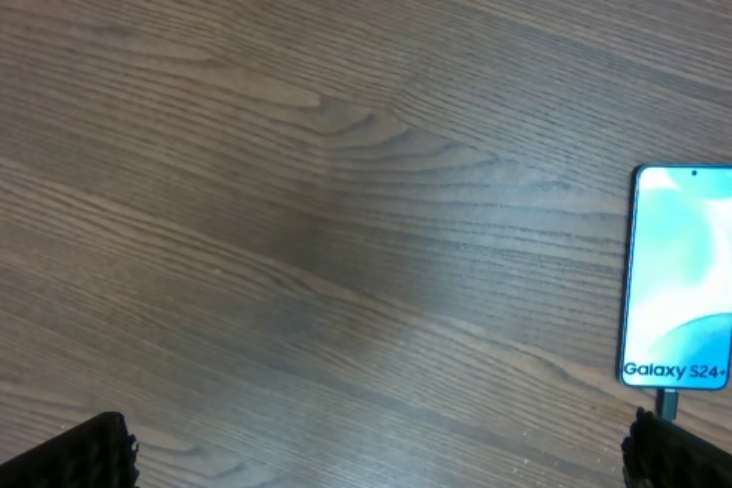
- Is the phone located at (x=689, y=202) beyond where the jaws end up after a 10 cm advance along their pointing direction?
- yes
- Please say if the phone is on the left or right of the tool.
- right
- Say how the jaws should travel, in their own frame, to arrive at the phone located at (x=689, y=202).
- right by 22.1 cm, down by 3.1 cm and forward by 24.6 cm
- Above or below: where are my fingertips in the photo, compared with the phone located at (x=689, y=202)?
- below
